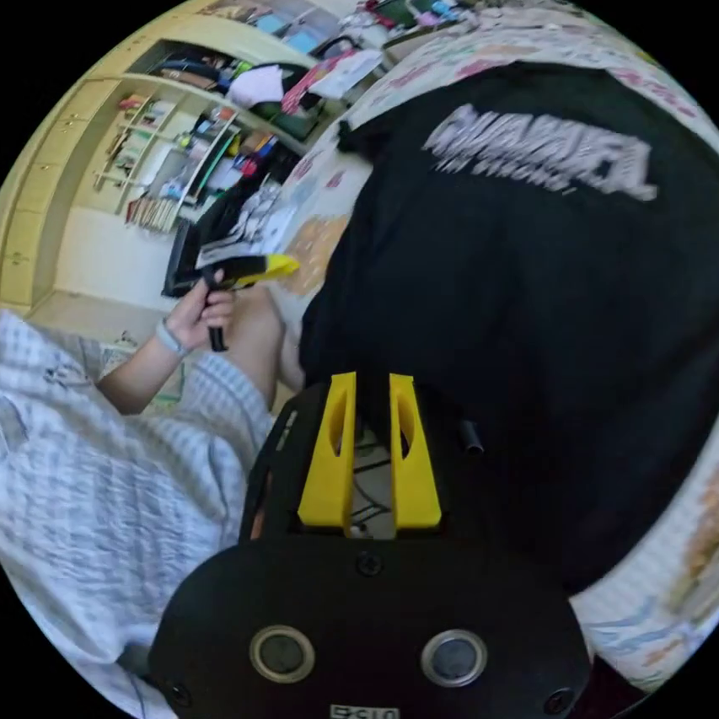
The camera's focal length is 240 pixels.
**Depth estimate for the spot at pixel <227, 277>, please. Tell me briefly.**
About 28.9 cm.

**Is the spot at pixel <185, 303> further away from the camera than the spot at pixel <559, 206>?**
Yes.

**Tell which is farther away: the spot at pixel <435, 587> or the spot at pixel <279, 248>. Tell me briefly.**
It's the spot at pixel <279, 248>.

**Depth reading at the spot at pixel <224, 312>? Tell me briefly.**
Looks like 30.3 cm.

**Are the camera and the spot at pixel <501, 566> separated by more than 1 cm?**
Yes.

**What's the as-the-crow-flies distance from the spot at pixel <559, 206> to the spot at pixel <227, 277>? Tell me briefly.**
About 36.3 cm apart.

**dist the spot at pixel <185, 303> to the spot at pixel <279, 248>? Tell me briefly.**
My estimate is 21.4 cm.

